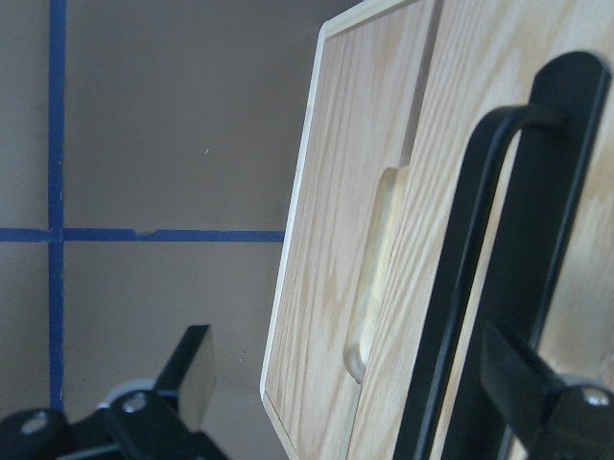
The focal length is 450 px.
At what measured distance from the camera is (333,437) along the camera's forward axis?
28.1 centimetres

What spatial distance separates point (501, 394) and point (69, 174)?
31.8 cm

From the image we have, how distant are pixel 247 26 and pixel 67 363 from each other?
302 mm

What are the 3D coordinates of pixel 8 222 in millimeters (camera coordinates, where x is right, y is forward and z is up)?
(-219, 319, 4)

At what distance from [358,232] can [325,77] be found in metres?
0.142

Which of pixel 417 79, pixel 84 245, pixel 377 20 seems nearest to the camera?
pixel 417 79

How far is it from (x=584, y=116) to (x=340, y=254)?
0.175m

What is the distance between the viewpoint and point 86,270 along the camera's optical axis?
34.6cm

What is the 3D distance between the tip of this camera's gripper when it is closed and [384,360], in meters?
0.091

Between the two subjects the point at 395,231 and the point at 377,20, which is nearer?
the point at 395,231

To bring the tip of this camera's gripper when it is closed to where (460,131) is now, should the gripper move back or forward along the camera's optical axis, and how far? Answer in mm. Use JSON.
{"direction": "forward", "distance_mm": 45}

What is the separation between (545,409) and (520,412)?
0.48 inches

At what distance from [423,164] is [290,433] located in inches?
9.21

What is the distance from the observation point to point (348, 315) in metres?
0.278

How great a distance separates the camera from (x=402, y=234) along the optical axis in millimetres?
237

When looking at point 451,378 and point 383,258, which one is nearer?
point 451,378

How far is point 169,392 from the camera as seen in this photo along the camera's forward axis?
108 millimetres

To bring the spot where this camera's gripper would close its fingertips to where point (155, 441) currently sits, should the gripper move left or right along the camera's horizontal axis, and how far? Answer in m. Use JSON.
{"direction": "left", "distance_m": 0.041}

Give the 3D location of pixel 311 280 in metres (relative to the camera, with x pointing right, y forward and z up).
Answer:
(-0.003, 0.336, -0.039)

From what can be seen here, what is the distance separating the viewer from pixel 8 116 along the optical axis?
306 mm

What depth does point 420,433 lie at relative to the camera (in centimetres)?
15.9

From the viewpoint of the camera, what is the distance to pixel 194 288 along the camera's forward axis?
1.246 feet

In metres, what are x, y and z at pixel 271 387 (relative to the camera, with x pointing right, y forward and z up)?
(-0.037, 0.391, -0.139)

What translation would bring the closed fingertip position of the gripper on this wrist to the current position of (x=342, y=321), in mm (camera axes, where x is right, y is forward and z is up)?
(6, 124, -20)

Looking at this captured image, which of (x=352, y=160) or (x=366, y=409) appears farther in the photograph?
(x=352, y=160)

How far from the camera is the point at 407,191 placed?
236 millimetres

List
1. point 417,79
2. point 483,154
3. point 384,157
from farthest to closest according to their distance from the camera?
point 384,157 > point 417,79 > point 483,154
